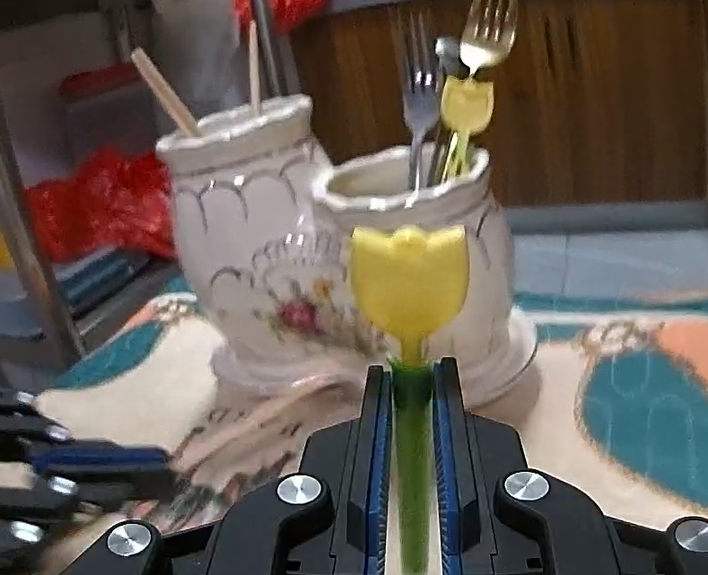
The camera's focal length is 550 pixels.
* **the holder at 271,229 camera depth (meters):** 0.25
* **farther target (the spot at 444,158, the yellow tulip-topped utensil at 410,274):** spot at 444,158
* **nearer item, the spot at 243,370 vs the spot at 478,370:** spot at 478,370
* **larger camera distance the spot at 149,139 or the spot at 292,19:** spot at 292,19
